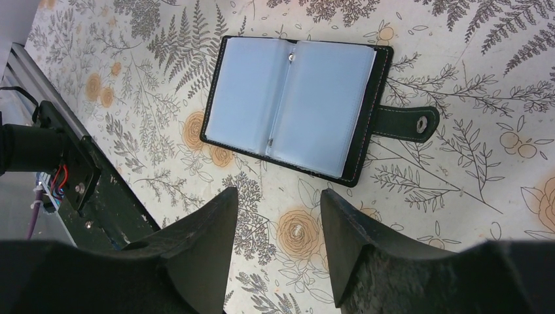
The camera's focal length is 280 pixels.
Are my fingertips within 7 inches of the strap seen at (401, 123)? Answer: Yes
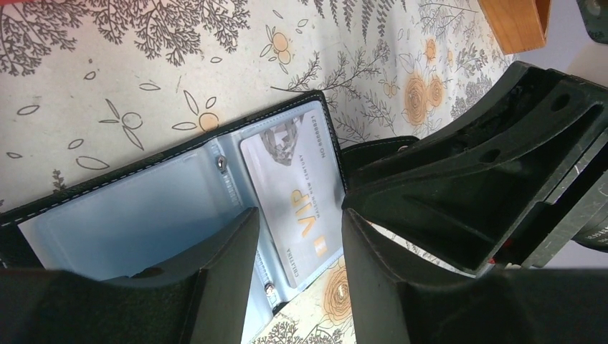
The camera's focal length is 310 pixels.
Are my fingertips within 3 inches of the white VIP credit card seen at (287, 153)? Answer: Yes
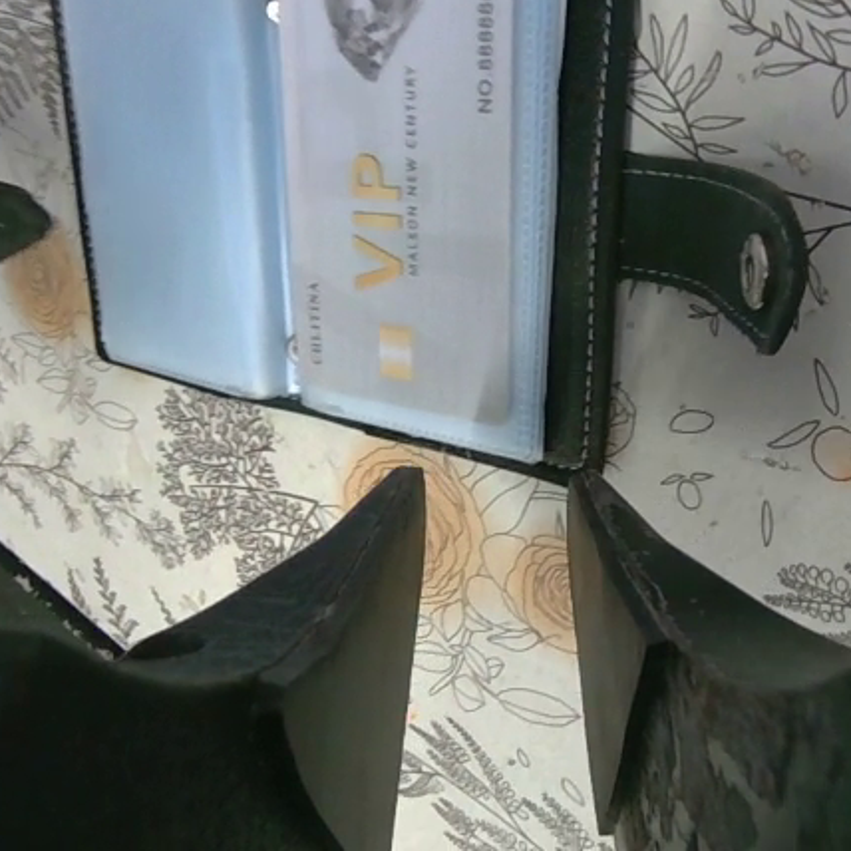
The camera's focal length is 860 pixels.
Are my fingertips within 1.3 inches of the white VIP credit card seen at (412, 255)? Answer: No
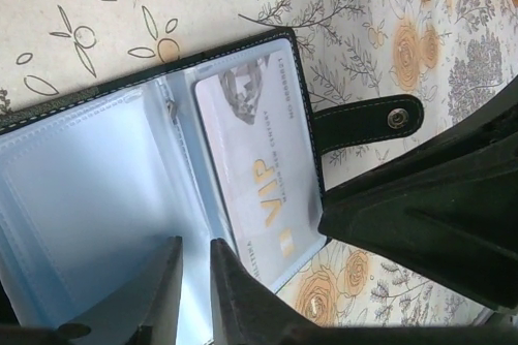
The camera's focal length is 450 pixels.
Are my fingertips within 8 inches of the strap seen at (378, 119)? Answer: Yes
